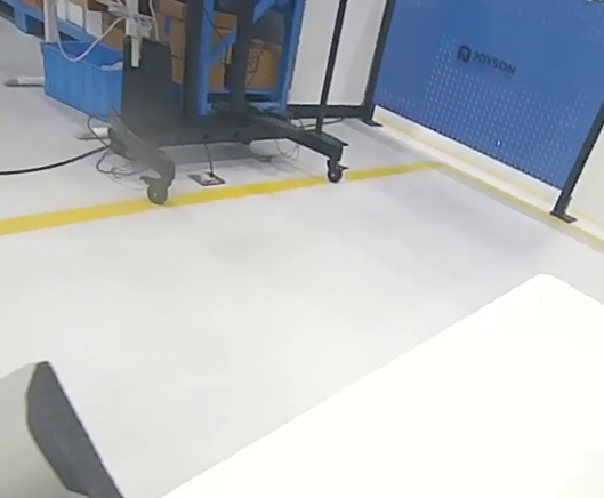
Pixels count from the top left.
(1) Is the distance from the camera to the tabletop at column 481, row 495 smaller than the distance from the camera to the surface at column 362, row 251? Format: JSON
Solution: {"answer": true}
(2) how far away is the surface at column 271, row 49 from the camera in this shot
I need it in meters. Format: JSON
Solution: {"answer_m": 3.25}
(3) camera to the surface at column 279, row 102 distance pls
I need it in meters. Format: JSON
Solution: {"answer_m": 3.35}
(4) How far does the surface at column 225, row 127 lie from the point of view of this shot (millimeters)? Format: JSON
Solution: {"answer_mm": 2665}
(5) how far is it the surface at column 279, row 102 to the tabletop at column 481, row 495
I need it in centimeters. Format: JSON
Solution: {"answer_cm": 313}
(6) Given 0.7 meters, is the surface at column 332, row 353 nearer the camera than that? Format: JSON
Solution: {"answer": false}
